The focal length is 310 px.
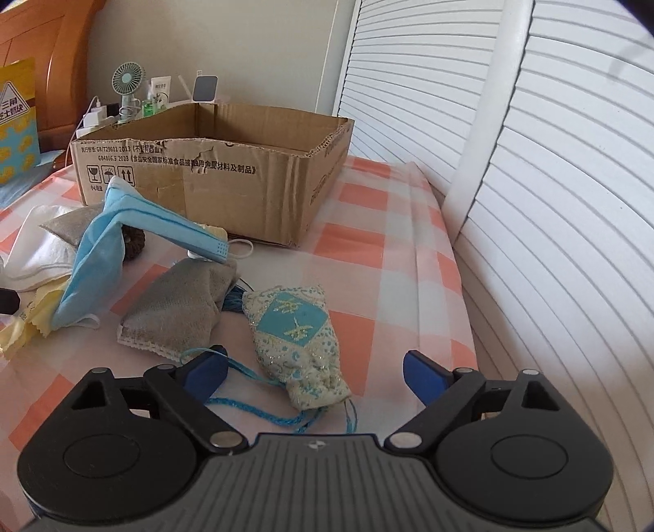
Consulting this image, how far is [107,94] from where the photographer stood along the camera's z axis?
0.700 metres

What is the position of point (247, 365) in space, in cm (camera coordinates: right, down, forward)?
(-3.9, 4.6, 15.6)

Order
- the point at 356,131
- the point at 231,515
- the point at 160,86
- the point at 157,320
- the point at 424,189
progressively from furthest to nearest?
the point at 356,131 > the point at 160,86 > the point at 424,189 > the point at 157,320 > the point at 231,515

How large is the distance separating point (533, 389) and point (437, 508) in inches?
2.45

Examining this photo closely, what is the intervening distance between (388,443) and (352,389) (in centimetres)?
9.7

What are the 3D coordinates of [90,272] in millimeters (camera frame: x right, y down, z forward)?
(-121, -4, 128)

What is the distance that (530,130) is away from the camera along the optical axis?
22.5 centimetres

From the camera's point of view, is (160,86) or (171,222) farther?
(160,86)

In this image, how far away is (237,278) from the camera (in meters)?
0.200

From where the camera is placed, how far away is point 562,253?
211 millimetres

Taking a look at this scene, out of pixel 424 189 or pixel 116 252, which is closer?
pixel 116 252

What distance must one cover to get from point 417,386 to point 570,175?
0.233 metres

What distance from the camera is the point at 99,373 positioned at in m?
0.079

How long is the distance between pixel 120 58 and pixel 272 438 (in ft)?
3.770

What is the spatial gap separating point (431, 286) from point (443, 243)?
8.5 centimetres

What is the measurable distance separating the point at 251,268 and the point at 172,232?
7.4 centimetres

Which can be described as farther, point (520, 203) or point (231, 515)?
point (520, 203)

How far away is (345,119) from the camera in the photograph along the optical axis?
1.233 feet

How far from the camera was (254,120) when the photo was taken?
0.396 metres

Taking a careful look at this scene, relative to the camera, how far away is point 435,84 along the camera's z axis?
402mm

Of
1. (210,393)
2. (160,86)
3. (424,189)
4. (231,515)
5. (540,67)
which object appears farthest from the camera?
(160,86)

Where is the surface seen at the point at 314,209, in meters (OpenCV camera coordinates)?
(-0.006, -0.063, 0.270)

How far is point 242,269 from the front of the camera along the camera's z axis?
0.700ft
